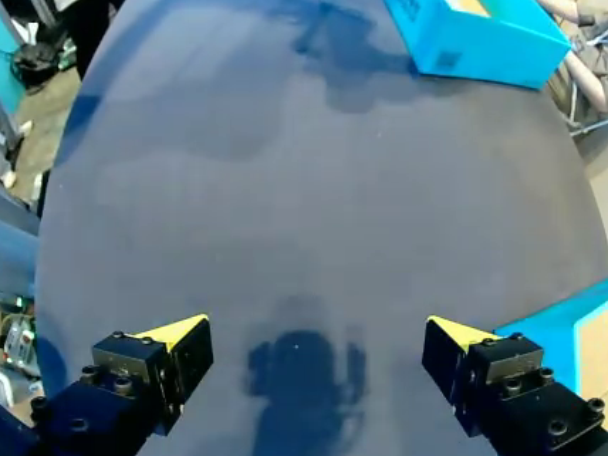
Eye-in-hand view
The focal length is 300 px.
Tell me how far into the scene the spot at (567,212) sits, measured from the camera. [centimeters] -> 35.8 cm
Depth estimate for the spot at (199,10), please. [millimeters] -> 484 mm
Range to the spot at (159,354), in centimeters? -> 6.9 cm
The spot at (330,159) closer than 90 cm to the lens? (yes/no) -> yes
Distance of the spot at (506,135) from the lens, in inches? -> 15.6 in
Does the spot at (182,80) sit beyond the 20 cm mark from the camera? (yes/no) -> yes
